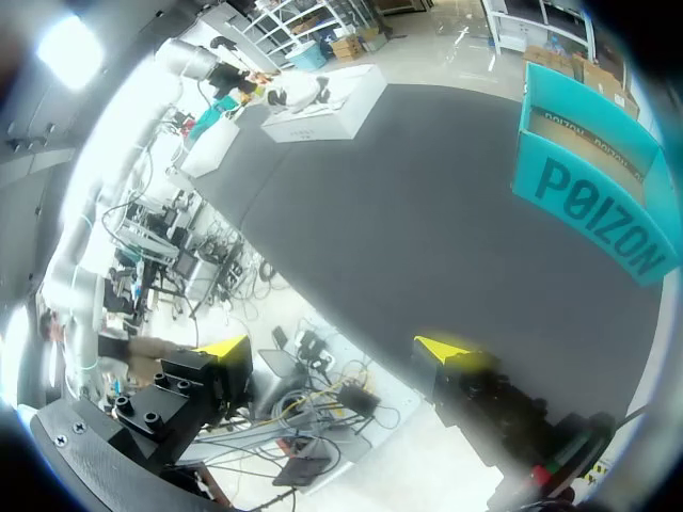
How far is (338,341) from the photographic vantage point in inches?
43.62

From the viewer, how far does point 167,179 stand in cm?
318.4

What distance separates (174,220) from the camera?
2647 mm

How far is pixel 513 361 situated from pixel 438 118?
0.55 metres

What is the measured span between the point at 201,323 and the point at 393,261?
2.38 m

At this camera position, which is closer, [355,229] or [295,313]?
[355,229]

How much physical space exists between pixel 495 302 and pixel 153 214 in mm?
4391

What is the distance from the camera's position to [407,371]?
1.080ft

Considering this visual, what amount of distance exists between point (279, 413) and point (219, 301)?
4.398 ft

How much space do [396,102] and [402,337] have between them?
62.4 centimetres

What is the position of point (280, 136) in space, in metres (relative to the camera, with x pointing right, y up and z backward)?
(-0.198, 0.447, -0.719)

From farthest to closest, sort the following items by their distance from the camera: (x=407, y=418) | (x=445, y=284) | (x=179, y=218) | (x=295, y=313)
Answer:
(x=179, y=218), (x=295, y=313), (x=407, y=418), (x=445, y=284)

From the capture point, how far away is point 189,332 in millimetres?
2187

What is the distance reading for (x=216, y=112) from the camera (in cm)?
135.0

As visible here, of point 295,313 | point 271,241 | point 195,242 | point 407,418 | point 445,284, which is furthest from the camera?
point 195,242

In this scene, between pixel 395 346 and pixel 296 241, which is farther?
pixel 296 241

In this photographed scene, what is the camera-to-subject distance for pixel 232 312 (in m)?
1.81

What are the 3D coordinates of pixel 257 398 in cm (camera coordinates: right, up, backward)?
(-41.1, -75.0, -99.1)

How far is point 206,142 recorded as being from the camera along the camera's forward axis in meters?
1.02

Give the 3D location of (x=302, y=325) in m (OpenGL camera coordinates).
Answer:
(-0.180, -0.380, -1.228)

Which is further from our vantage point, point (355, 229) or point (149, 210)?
point (149, 210)

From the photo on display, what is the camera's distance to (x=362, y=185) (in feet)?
1.63

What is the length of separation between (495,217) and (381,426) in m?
1.03
